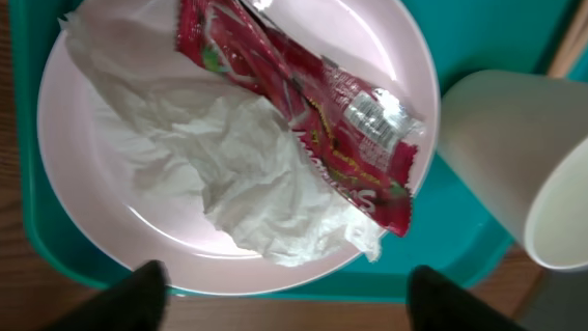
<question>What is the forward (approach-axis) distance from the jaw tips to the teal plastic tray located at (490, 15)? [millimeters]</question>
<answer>114 mm forward.</answer>
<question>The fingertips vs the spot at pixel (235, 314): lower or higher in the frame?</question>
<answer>The fingertips are higher in the frame.</answer>
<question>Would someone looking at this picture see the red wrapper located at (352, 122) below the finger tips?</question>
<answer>No.</answer>
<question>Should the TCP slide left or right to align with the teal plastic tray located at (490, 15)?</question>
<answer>It's right for the teal plastic tray located at (490, 15).</answer>
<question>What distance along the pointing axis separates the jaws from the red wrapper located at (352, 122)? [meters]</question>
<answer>0.064 m more.</answer>
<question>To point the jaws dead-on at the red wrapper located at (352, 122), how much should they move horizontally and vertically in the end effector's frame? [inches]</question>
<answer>The alignment correction needed for the red wrapper located at (352, 122) in the end effector's frame is 1.1 in right and 0.9 in up.</answer>
